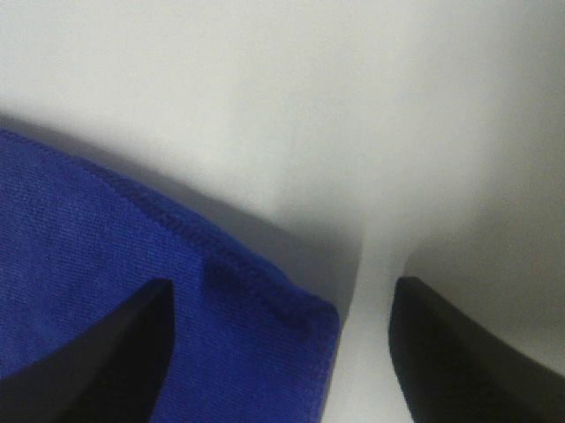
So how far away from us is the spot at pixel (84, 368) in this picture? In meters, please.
0.075 m

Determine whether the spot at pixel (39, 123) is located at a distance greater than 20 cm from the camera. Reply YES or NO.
NO

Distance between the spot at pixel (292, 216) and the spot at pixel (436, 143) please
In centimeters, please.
4.8 cm

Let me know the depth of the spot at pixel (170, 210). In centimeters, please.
13.9 cm

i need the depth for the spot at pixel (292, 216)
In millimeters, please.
139 mm

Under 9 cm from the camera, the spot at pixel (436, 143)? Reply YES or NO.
NO

